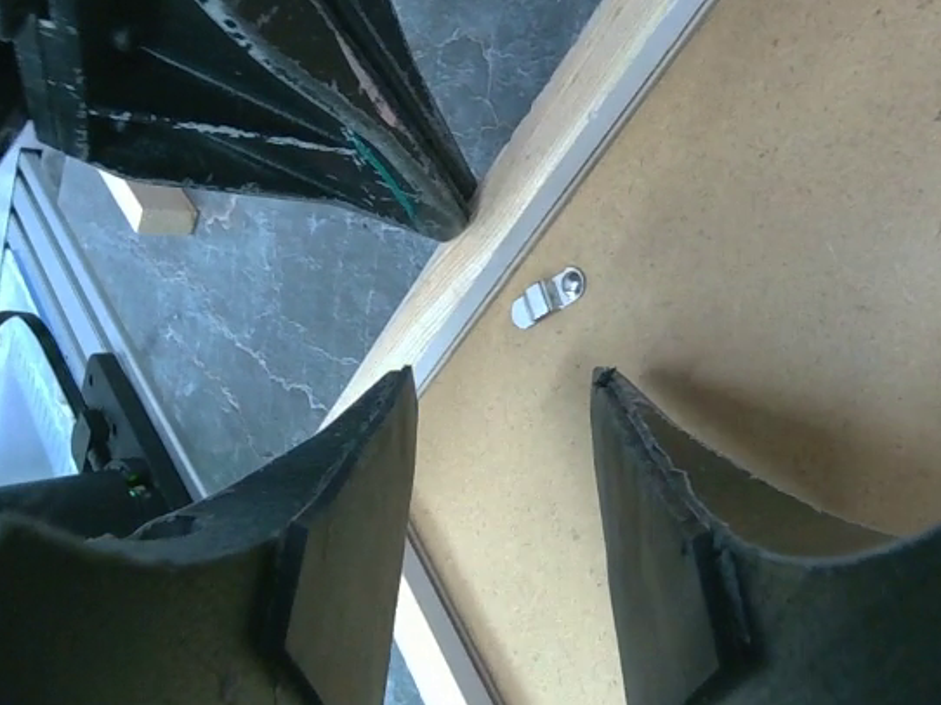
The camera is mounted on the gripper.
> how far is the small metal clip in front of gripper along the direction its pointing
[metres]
0.029 m forward.
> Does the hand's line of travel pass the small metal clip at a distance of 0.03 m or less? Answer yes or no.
yes
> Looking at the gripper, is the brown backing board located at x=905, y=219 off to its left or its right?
The answer is right.
